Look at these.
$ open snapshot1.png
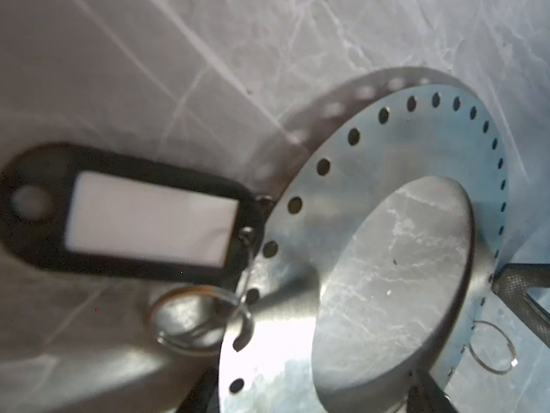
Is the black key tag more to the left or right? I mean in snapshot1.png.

left

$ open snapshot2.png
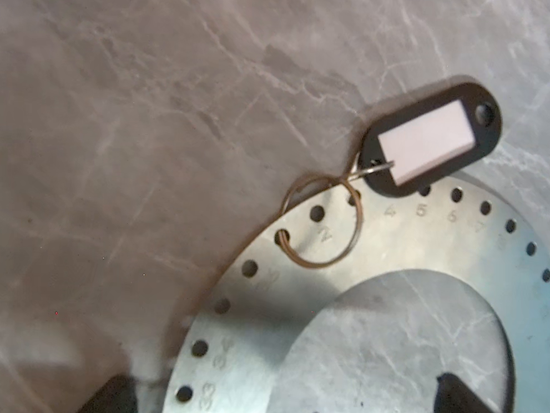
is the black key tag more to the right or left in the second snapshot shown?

right

